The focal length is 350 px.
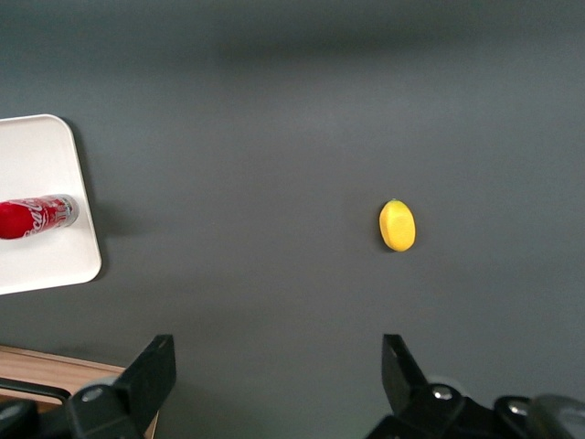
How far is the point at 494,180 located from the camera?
0.592 metres

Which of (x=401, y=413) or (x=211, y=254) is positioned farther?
(x=211, y=254)

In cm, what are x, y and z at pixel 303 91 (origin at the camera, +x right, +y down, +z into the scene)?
(1.0, -19.9, 54.2)

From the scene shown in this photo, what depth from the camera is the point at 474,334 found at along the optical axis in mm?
635

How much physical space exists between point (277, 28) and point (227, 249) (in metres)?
0.347

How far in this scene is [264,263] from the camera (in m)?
0.578

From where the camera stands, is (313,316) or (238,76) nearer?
(238,76)

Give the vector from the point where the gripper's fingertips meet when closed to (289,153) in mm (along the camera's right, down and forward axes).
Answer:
(-2, -158, 399)

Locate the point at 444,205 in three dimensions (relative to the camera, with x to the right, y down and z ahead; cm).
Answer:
(24.9, -2.5, 59.1)

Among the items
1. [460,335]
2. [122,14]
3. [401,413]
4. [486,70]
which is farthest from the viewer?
[460,335]

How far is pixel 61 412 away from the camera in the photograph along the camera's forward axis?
9.7cm

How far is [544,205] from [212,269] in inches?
22.81

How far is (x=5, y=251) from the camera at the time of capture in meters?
0.542

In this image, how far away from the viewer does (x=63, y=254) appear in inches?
21.61

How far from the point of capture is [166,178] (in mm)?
545

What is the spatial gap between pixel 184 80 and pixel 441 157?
423 millimetres

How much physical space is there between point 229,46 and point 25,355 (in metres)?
0.571

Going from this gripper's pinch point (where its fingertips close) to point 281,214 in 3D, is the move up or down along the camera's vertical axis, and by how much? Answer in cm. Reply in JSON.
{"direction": "up", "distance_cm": 6.2}

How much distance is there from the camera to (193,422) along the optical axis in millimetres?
609

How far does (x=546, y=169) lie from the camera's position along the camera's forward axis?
0.599 meters

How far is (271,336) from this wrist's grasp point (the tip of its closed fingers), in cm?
46.8

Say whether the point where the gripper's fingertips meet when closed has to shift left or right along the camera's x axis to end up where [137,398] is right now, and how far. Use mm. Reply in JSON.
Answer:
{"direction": "left", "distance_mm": 41}

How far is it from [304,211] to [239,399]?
0.347 meters

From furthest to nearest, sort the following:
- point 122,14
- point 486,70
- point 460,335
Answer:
point 460,335 > point 486,70 > point 122,14

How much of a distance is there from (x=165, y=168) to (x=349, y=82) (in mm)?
314

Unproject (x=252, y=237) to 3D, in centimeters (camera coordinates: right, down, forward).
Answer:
(-7.1, 2.8, 57.0)

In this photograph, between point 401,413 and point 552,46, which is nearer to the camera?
point 401,413
